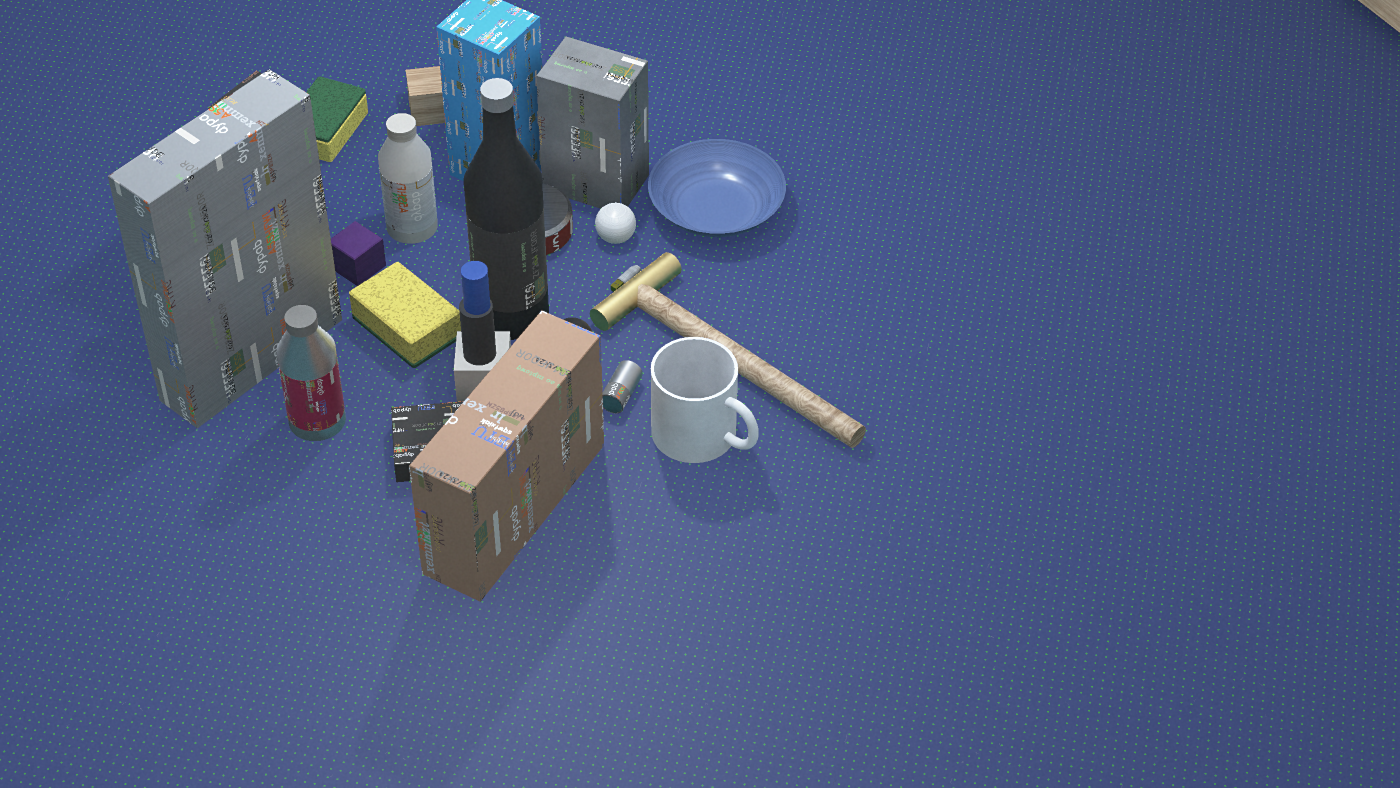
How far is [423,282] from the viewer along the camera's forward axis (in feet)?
8.15

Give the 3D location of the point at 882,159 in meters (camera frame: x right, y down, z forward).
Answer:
(0.199, -0.255, 2.671)

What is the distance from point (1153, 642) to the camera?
2.24 metres

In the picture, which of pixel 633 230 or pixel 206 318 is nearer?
pixel 206 318

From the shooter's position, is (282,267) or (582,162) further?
(582,162)

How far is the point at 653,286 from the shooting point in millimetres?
2512

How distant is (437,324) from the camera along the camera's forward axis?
2446 millimetres

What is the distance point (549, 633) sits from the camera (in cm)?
224.0

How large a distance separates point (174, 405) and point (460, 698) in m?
0.45

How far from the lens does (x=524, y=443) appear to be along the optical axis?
2.21m

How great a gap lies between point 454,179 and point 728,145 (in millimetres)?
297

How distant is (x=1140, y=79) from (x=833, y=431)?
65.5 centimetres

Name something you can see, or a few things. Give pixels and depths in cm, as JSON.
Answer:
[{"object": "box", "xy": [593, 123], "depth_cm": 252.8}, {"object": "bottle", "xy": [507, 215], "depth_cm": 235.7}]

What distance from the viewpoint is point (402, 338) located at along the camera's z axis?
2437 mm

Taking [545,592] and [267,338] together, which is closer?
[545,592]

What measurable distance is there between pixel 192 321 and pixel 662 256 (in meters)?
0.50

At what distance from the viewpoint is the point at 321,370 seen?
2325mm

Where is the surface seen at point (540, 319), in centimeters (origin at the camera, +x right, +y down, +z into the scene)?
(-14.9, -6.9, 228.8)
